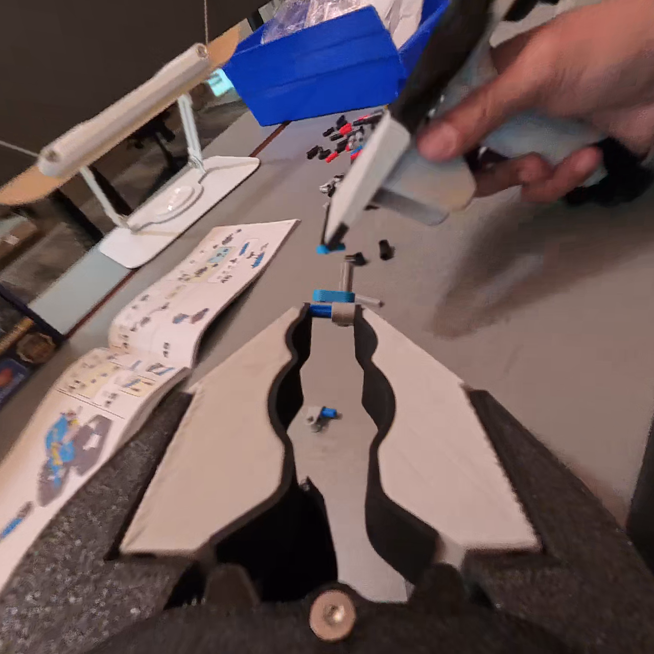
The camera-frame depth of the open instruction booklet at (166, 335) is 348 millimeters.
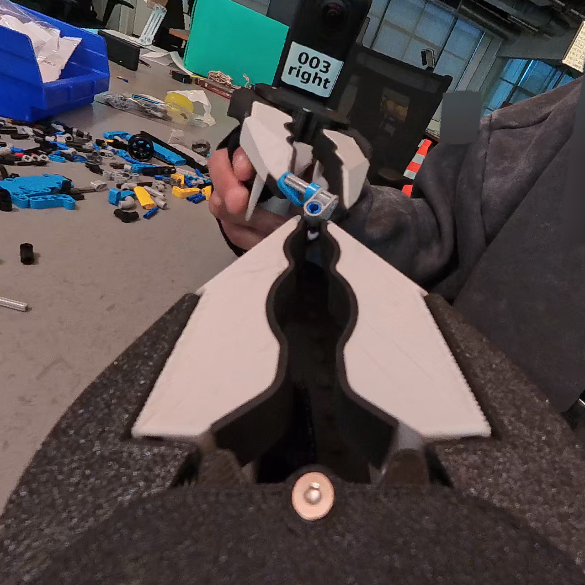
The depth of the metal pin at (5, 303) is 235 millimeters.
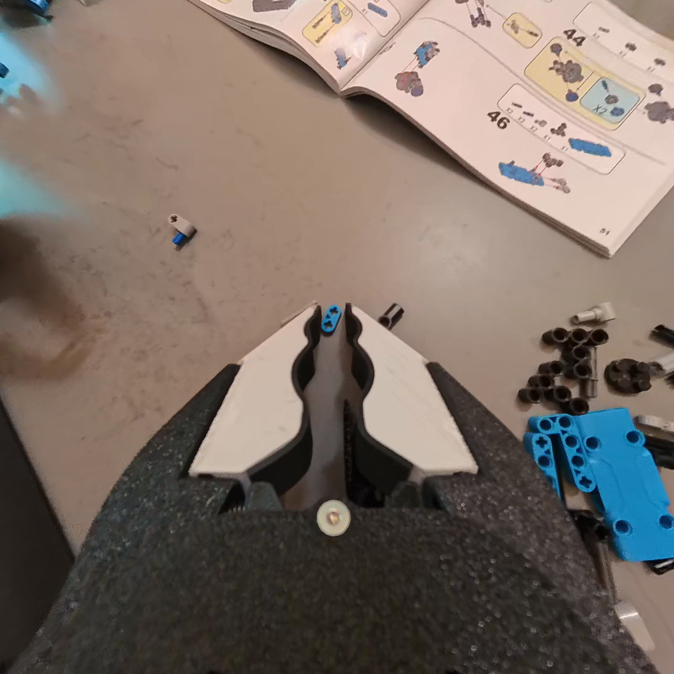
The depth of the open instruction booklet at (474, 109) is 159 millimeters.
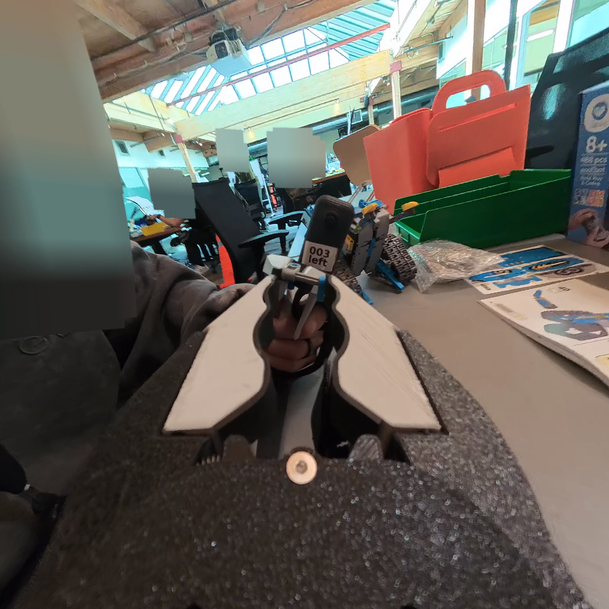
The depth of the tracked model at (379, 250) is 429 millimeters.
